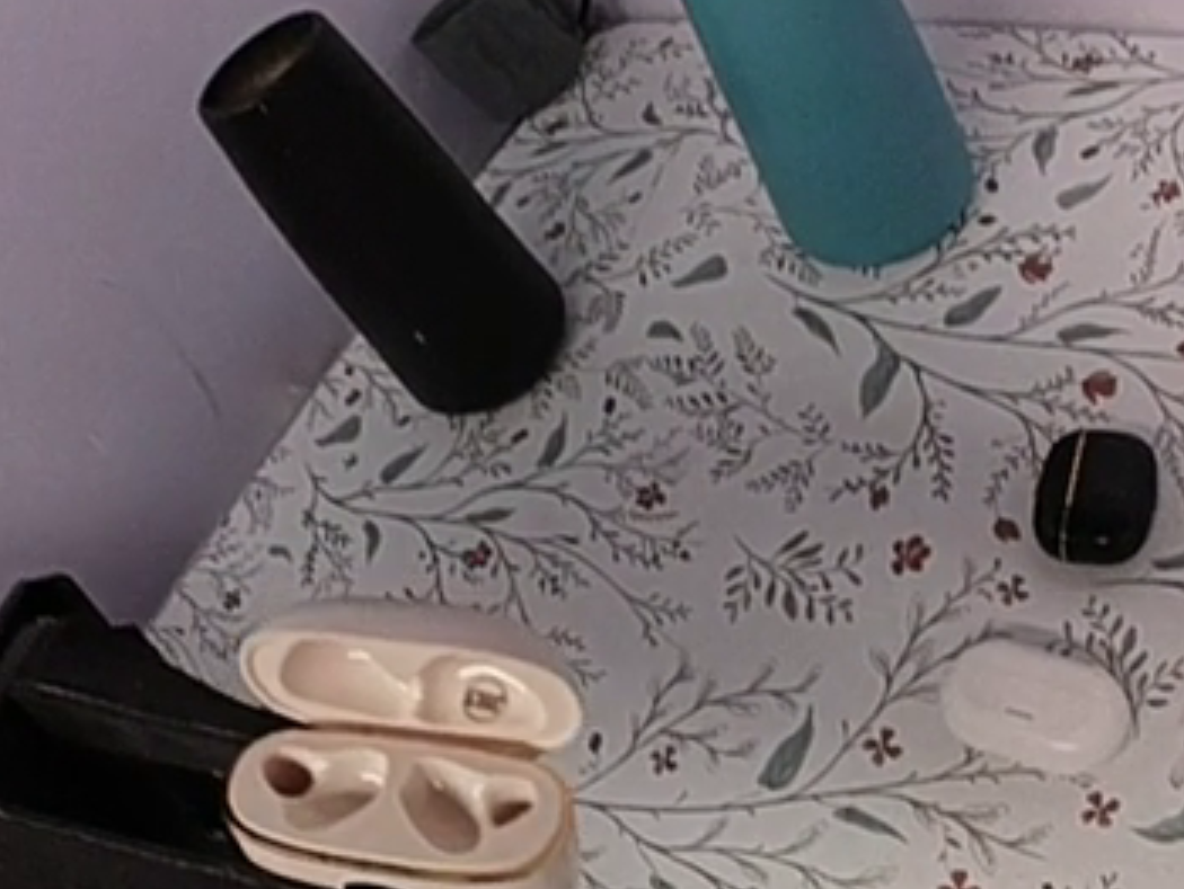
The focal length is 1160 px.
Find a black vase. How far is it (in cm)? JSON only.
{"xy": [329, 150], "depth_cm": 47.8}
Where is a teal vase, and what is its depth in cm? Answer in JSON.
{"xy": [803, 28], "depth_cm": 44.1}
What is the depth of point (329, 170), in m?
0.485
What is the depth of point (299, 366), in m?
0.748
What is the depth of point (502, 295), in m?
0.567
